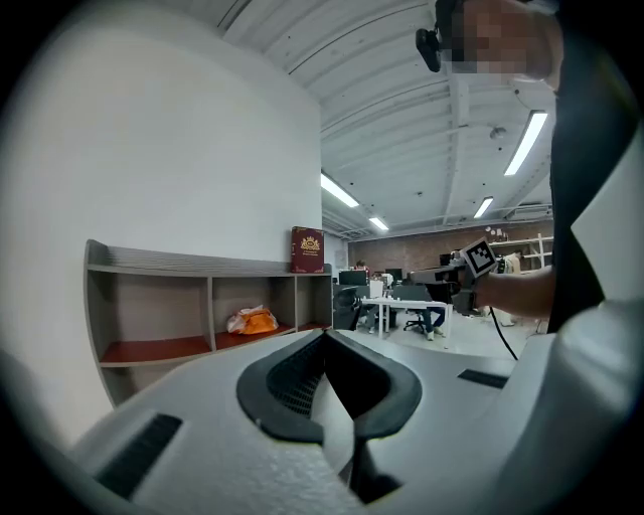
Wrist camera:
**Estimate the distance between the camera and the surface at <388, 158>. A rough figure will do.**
6ft.

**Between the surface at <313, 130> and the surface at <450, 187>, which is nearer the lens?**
The surface at <313, 130>.

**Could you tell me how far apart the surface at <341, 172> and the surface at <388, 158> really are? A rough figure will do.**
3ft.

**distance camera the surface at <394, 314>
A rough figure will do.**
10ft.

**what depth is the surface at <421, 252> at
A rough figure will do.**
14ft.

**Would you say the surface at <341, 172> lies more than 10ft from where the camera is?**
No.

